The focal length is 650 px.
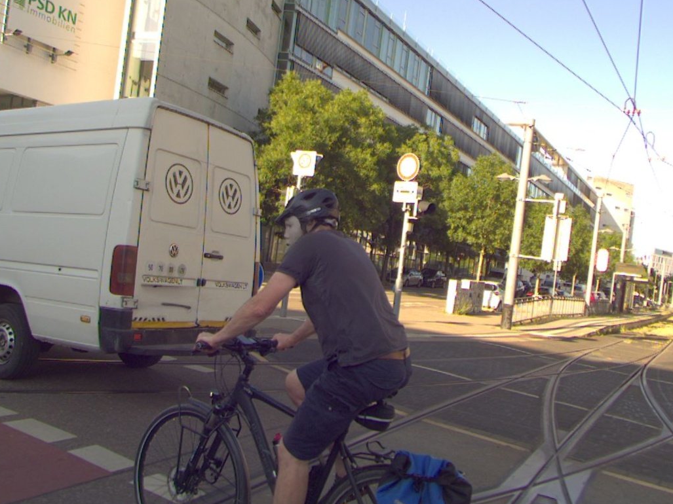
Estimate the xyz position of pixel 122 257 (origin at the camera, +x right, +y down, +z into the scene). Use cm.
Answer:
(-173, 4, 517)

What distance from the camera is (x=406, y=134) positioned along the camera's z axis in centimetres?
4570

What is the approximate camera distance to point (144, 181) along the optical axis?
520 centimetres

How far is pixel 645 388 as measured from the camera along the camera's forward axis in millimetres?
11799

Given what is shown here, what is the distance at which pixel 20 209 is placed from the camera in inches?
233

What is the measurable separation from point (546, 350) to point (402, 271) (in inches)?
587

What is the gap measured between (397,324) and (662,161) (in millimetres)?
19359

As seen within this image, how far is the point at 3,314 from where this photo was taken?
6094mm

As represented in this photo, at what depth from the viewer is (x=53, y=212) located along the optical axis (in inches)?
224

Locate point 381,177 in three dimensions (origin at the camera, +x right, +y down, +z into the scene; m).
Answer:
(2.70, -4.40, 39.56)

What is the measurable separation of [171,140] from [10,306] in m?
2.43

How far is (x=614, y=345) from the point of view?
2132 centimetres

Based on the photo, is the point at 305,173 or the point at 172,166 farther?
the point at 305,173

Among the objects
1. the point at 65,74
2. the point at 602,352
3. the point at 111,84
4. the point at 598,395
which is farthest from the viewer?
the point at 111,84

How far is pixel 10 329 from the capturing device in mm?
5858

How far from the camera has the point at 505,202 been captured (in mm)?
30688

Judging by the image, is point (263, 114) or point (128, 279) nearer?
point (128, 279)

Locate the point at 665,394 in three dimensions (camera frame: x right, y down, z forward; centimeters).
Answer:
(569, 238, 1134)

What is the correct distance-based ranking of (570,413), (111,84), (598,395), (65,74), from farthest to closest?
(111,84)
(65,74)
(598,395)
(570,413)

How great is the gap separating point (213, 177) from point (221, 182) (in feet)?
0.37

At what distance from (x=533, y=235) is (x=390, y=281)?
42.0m

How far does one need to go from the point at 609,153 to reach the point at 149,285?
59.6ft

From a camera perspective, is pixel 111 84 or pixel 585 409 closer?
pixel 585 409
